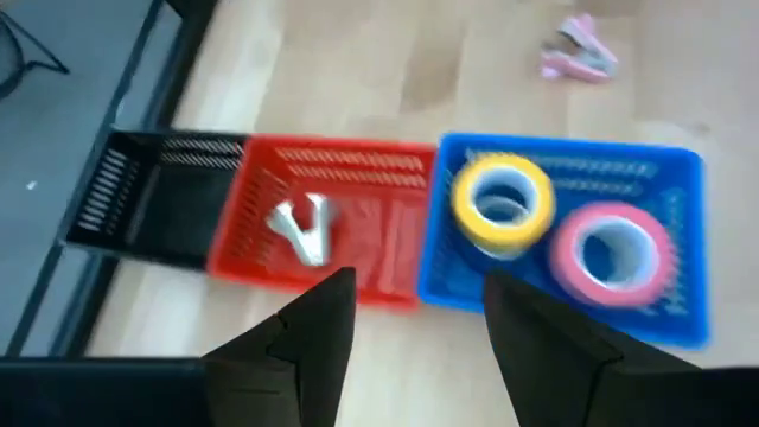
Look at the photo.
**closer to the fingers: the red basket near (372, 173) or the black basket near (146, 212)**
The red basket is closer.

